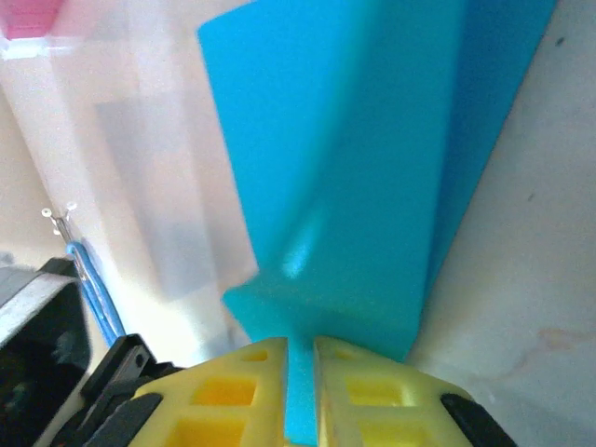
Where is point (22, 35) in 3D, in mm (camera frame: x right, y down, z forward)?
(-170, -117, 226)

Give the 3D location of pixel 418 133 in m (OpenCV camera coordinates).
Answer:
(0.020, -0.015, 0.059)

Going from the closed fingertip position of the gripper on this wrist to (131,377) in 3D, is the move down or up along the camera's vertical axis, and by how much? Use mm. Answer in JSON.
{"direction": "down", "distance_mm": 37}

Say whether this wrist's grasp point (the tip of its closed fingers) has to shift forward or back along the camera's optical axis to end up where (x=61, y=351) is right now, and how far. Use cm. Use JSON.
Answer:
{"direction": "forward", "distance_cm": 2.6}

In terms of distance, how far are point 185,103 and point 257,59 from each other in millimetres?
54

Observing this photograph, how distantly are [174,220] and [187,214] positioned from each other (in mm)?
19

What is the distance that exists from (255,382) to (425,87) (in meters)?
0.059

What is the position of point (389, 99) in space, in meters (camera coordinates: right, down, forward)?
(0.015, -0.021, 0.060)

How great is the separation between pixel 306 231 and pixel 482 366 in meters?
0.047

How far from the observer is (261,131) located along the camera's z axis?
90 millimetres

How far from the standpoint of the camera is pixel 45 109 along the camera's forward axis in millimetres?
345

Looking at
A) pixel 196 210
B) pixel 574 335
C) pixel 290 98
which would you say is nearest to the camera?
pixel 574 335

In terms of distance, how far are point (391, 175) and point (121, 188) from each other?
0.211 meters

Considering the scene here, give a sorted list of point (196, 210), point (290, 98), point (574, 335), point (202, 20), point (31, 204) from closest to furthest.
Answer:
point (574, 335), point (290, 98), point (202, 20), point (196, 210), point (31, 204)

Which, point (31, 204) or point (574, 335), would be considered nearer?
point (574, 335)

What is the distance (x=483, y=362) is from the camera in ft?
0.234

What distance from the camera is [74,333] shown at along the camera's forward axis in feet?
0.411

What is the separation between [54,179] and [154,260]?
0.338 meters

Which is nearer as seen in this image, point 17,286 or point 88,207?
point 17,286

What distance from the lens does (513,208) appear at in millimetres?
57

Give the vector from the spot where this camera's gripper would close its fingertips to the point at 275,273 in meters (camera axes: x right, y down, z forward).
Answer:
(-0.007, -0.019, 0.012)

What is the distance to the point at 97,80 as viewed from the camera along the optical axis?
194 mm

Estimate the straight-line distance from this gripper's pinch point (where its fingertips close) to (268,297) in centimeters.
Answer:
2.3

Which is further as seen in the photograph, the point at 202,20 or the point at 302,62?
the point at 202,20

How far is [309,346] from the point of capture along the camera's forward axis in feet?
0.326

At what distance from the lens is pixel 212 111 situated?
4.54 inches

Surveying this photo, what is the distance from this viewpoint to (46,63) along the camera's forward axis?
0.274 meters
